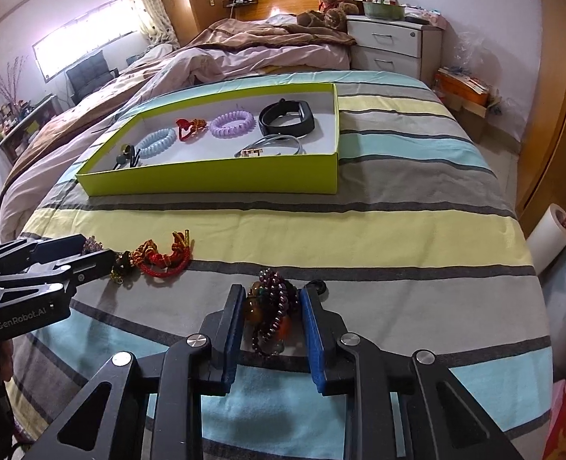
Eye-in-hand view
**Question:** Depth reading at the point at x=412, y=312? Measure in inches.
**Answer:** Around 4.5 in.

**Question:** how far away is the point at x=80, y=178 from the point at x=114, y=179
Measure in inches.
**Answer:** Around 2.6 in.

**Question:** Find which of the point at x=226, y=248 and the point at x=114, y=179 lies farther from the camera.
**Answer:** The point at x=114, y=179.

**Question:** i need the depth for the point at x=179, y=51
Measure in inches.
**Answer:** Around 63.5 in.

